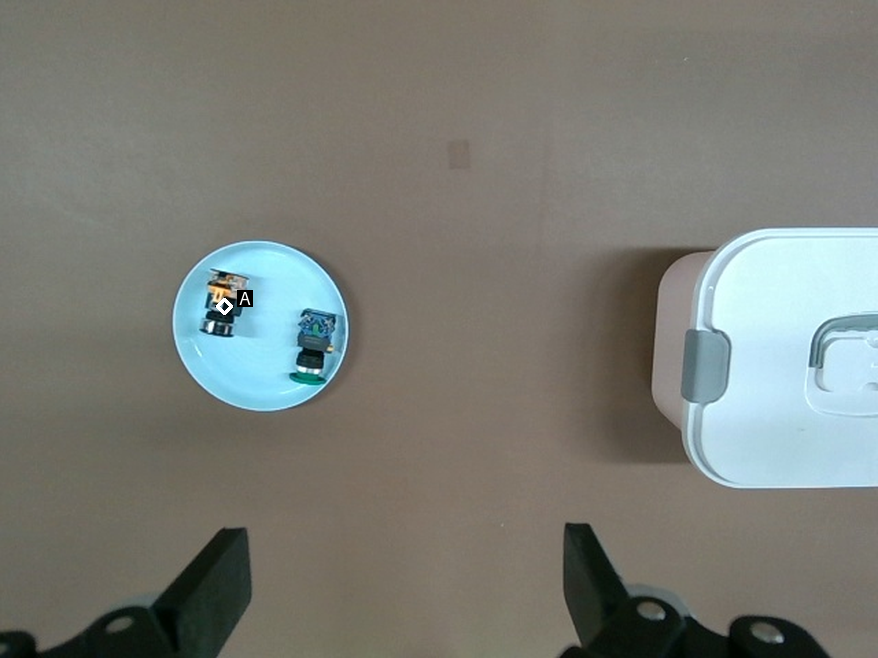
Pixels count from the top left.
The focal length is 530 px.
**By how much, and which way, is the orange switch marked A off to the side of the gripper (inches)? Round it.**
Left by 8 inches

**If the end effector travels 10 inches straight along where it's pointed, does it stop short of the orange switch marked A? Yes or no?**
Yes

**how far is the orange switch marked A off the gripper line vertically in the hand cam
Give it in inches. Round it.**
Up by 2 inches

